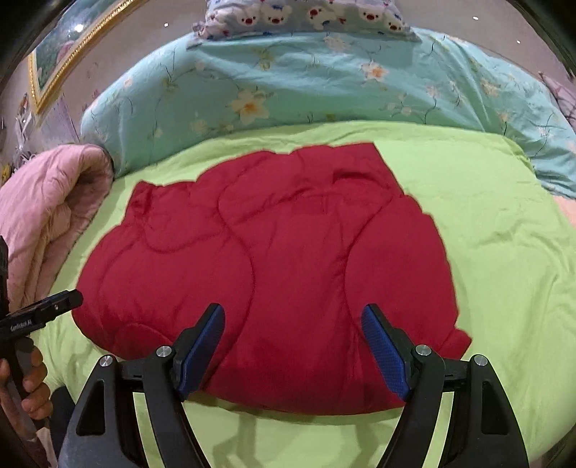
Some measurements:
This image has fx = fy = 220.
Would you say the point at (348, 365) or the point at (199, 140) is farther from the camera? Use a full sentence.
Given the point at (348, 365) and the point at (199, 140), the farther one from the lens is the point at (199, 140).
i need the depth for the point at (379, 92)
[cm] Roughly is fine. Use a full sentence.
The z-distance from the camera to the point at (379, 92) is 41 cm.
Can you estimate how far the point at (379, 92) is from the point at (414, 375)? [cm] Roughly is fine. Use a full sentence.
The vector from the point at (414, 375) to the point at (379, 92) has a length of 57 cm.
the point at (414, 375) further than 8.8 cm from cam
Answer yes or no.
No.
